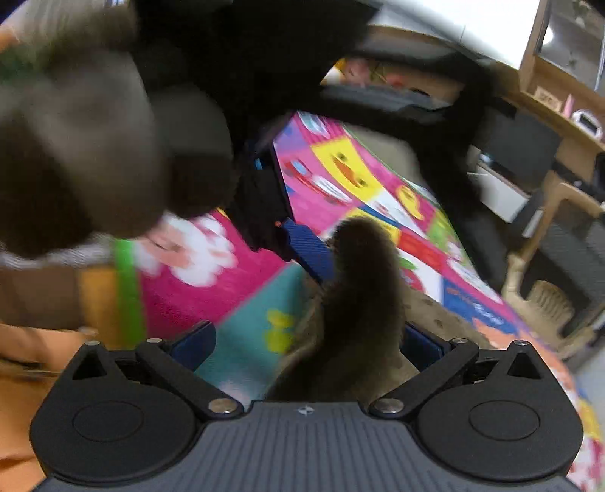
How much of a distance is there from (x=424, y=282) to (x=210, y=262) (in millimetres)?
309

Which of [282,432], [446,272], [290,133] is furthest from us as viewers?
[290,133]

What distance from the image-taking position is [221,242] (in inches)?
11.59

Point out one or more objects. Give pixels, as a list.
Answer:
- cardigan (359,288)

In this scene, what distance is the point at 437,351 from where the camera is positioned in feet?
0.29

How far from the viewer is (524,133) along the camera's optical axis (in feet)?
3.85

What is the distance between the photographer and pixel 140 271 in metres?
0.21

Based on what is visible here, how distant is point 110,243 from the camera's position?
0.690 feet

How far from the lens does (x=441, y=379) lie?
0.207ft

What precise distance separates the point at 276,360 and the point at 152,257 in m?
0.14

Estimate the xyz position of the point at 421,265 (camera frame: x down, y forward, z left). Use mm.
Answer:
(15, 449, -193)

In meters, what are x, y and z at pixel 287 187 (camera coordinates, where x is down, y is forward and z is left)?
(-0.127, 0.503, 0.037)

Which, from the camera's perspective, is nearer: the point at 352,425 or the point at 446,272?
the point at 352,425

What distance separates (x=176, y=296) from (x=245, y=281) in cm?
7.2

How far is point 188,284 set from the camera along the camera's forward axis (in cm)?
22.5

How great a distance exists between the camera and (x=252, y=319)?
227mm

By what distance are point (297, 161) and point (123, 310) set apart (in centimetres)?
50.0

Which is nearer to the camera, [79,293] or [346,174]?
[79,293]
